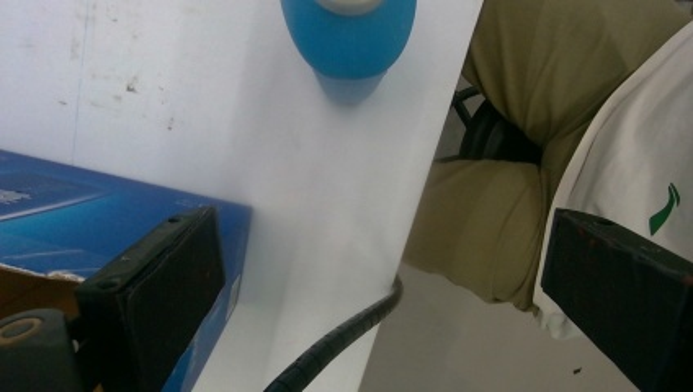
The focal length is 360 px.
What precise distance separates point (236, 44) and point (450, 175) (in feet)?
1.00

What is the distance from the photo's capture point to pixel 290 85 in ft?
0.98

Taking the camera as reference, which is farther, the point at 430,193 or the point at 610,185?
the point at 430,193

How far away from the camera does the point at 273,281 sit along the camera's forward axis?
333 mm

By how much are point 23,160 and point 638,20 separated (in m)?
0.60

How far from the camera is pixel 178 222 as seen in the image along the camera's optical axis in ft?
0.28

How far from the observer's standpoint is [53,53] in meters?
0.29

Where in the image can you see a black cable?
(344, 335)

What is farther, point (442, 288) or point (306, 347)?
point (442, 288)

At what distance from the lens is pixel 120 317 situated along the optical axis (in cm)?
6.0

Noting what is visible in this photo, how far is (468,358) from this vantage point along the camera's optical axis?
106.7 cm

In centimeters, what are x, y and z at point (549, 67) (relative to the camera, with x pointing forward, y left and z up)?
(41.0, -23.7, 15.1)

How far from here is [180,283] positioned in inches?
3.03

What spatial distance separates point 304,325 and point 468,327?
0.85 meters

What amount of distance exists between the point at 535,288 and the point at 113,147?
1.525 feet

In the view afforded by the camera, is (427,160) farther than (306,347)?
No

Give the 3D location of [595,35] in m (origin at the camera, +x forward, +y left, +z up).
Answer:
(0.384, -0.272, 0.177)

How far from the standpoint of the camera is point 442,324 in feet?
3.41
